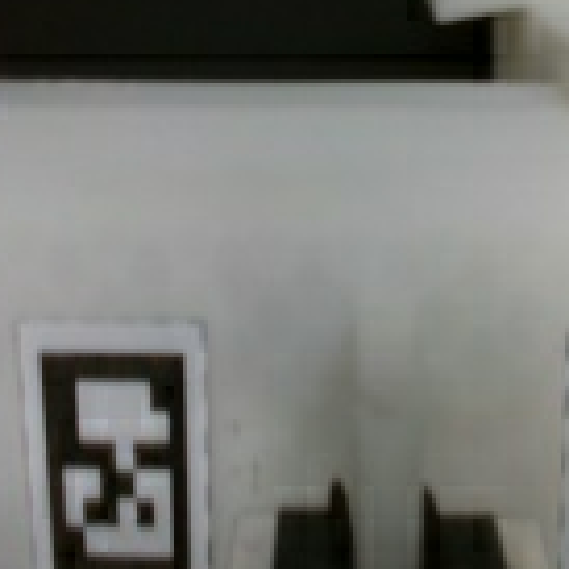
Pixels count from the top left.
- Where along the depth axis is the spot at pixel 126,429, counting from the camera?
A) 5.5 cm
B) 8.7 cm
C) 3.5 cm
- B
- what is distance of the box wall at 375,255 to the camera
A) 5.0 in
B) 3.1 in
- B
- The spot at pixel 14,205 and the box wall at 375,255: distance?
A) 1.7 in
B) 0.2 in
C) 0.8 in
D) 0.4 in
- A
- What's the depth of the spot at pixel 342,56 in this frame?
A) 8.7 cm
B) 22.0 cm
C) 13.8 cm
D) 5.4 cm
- C
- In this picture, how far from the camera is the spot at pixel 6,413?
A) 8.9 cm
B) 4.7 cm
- A
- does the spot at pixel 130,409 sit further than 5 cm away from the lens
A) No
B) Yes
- B
